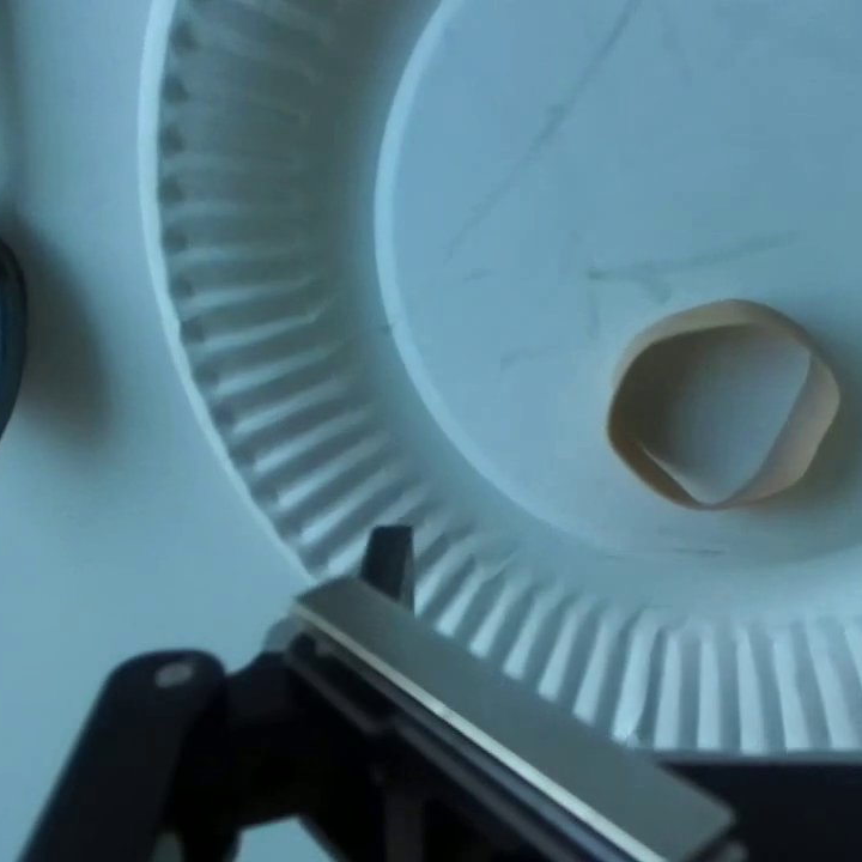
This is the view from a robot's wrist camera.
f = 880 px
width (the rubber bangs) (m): 0.044
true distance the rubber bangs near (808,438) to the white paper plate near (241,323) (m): 0.119
